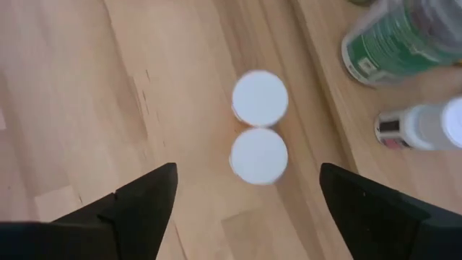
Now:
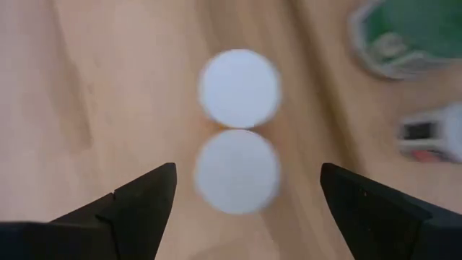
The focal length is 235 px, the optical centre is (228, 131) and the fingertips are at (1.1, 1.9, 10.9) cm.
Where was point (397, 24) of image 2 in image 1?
[369, 53]
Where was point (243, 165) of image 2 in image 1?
[264, 152]
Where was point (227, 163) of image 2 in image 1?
[253, 151]
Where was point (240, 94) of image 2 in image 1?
[260, 104]
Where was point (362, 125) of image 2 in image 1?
[350, 121]
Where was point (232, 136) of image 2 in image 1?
[256, 132]
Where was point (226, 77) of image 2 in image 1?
[250, 92]
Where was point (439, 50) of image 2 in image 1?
[397, 72]
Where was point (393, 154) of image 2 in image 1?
[373, 143]
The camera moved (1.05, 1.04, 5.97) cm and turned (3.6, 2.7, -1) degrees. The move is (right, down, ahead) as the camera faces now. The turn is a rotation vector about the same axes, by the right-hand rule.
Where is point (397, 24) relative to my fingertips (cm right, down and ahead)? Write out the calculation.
Same point in image 1: (369, 53)
Lens distortion: small
Without the rotation = (369, 53) rotated by (-3.6, -2.7, 1) degrees = (353, 73)
Parallax in y = 73 − 24 = 49 px
Pixels from centre = 73 − 131 = -58 px
Depth = (focal length × move down − pixels from centre × move ahead) ÷ parallax = (235 × 1.04 − (-58) × 5.97) ÷ 49 = (244.4 − (-346.26)) ÷ 49 = 590.66 ÷ 49 = 12.1 cm
Right of the camera = (x − centre x) × depth ÷ focal length = (397 − 228) × 12.1 ÷ 235 = 8.7 cm
Down from the camera = (y − centre y) × depth ÷ focal length = (24 − 131) × 12.1 ÷ 235 = -5.5 cm
Offset = (right, down, depth) − fingertips = (8.7, -5.5, 12.1) − (1.1, 1.9, 10.9) = (7.6, -7.4, 1.2) cm
Between the fingers? no
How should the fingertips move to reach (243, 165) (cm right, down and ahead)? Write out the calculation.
Same point in image 1: (264, 152)
Lens distortion: small
Without the rotation = (264, 152) rotated by (-3.6, -2.7, 1) degrees = (252, 167)
Parallax in x = 252 − 243 = 9 px, too small to triangulate
Depth ≈ 12.3 cm
Right of the camera = (x − centre x) × depth ÷ focal length = (243 − 228) × 12.3 ÷ 235 = 0.8 cm
Down from the camera = (y − centre y) × depth ÷ focal length = (165 − 131) × 12.3 ÷ 235 = 1.8 cm
Offset = (right, down, depth) − fingertips = (0.8, 1.8, 12.3) − (1.1, 1.9, 10.9) = (-0.3, -0.1, 1.4) cm
Between the fingers? maybe
